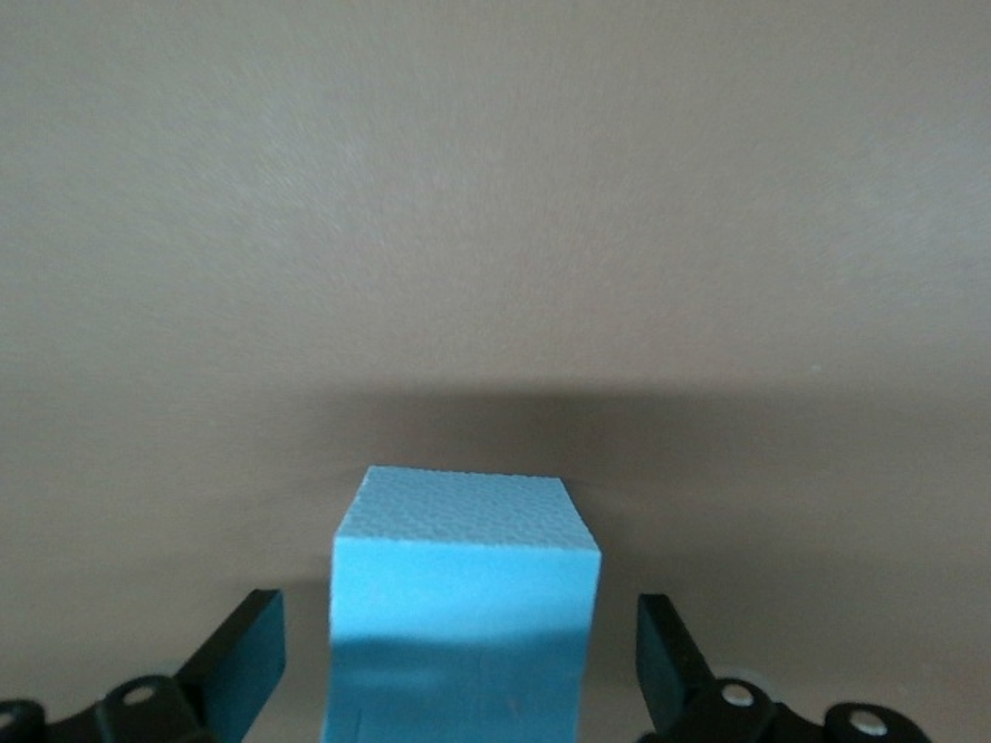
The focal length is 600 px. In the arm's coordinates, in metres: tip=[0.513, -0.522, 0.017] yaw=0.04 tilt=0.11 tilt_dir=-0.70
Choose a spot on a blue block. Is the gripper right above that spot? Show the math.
Blue block: at (460, 612)
Where the gripper would land: (462, 605)
Gap right in the picture ≈ 0.000 m
Gap up in the picture ≈ 0.016 m
Picture right, in the arm's axes = (cos(yaw), sin(yaw)) = (cos(0.04), sin(0.04)) = (0.999, 0.040)
Picture up, in the arm's axes = (-sin(yaw), cos(yaw)) = (-0.040, 0.999)
Move = gap right · picture right + gap up · picture up = 0.000 · (0.999, 0.040) + 0.016 · (-0.040, 0.999) = (-0.001, 0.016) m
Goal = tip + move = (0.513, -0.522) + (-0.001, 0.016) = (0.512, -0.506) m
Distance to move = √((-0.001)² + 0.016²) = 0.016 m
Lined up (within 0.02 m)? 0.016 < 0.02, so yes
